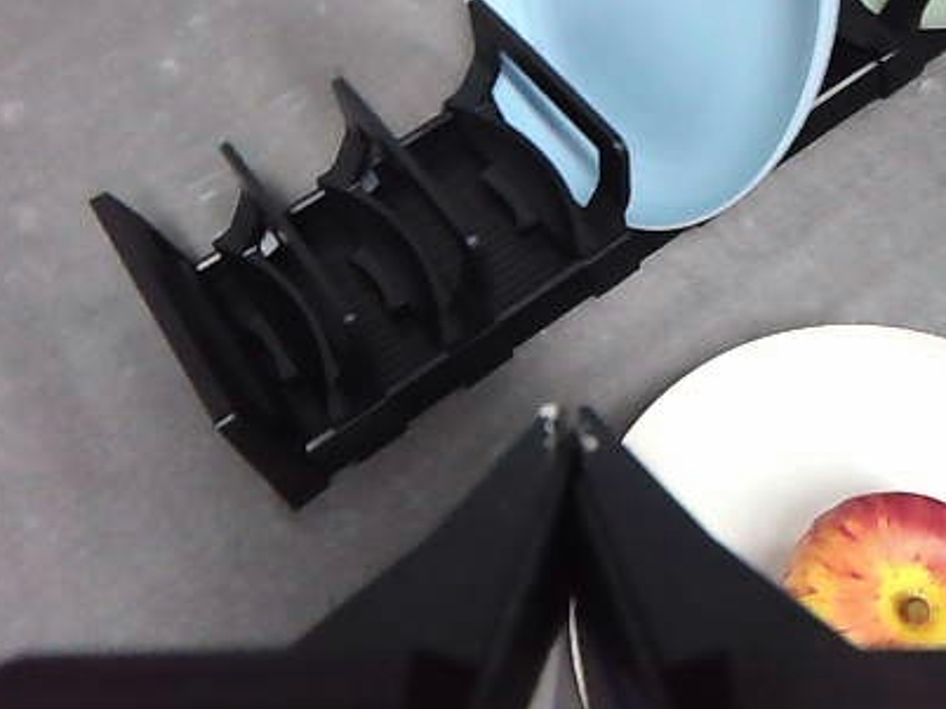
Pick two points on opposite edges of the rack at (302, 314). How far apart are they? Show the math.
True size ~ 17.2 cm
Edge pixels: (178, 361), (601, 119)
Size in pixels = sqrt((601 - 178)**2 + (361 - 119)**2) = 487 px
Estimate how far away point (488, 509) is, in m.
0.101
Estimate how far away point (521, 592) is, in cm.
8.8
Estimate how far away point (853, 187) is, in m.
0.465
